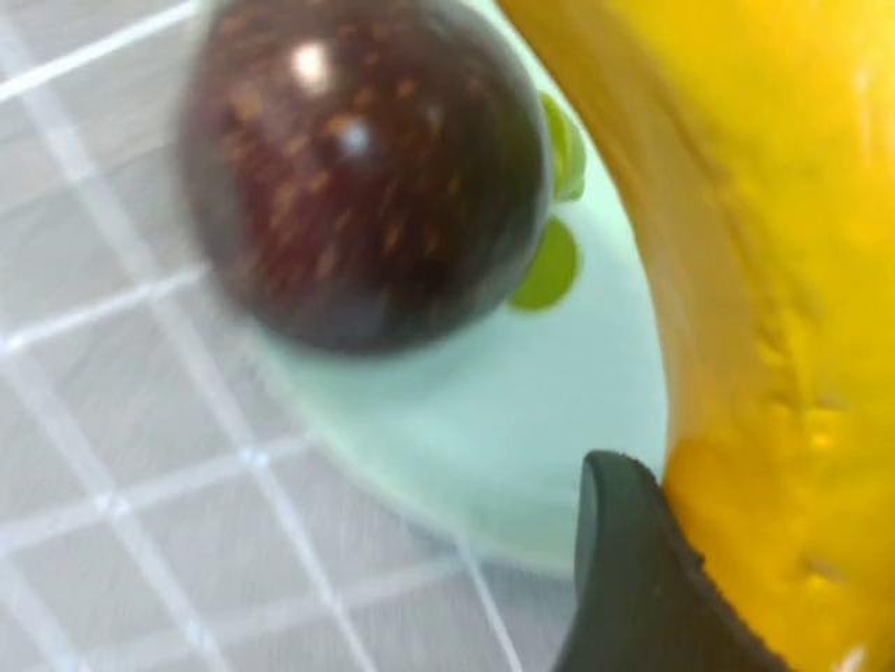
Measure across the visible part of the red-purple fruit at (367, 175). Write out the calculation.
Actual span: about 5.5 cm
Endpoints: (183, 175), (551, 175)
Span in the image = 551 - 183 = 368 px
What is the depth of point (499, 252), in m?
0.128
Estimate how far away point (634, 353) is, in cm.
18.8
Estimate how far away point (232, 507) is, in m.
0.213
